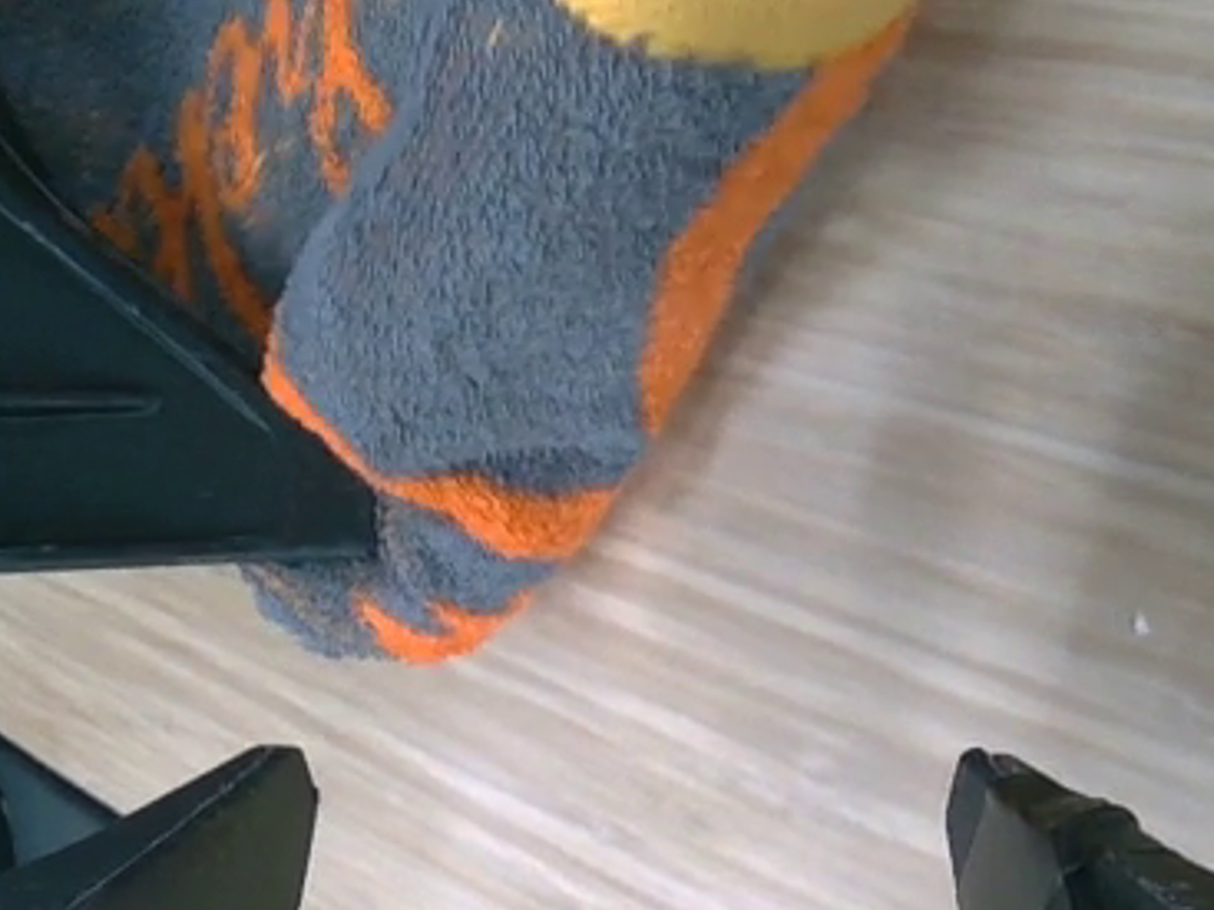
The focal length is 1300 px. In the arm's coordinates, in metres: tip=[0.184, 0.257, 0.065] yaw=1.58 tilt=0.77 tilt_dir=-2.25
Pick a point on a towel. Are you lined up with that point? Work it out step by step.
Towel: pixel (454, 114)
Spot straight below the gripper: (845, 636)
Error right in the image ≈ -0.034 m
Error up in the image ≈ 0.070 m
Image right, in the arm's axes = (cos(yaw), sin(yaw)) = (cos(1.58), sin(1.58)) = (-0.009, 1.000)
Image up, in the arm's axes = (-sin(yaw), cos(yaw)) = (-1.000, -0.009)
Move = error right × image right + error up × image up = -0.034 × (-0.009, 1.000) + 0.070 × (-1.000, -0.009) = (-0.070, -0.035) m
Target = tip + move = (0.184, 0.257) + (-0.070, -0.035) = (0.114, 0.222) m
Length of the move = √((-0.070)² + (-0.035)²) = 0.078 m
Lined up (within 0.02 m)? 0.078 ≥ 0.02, so no
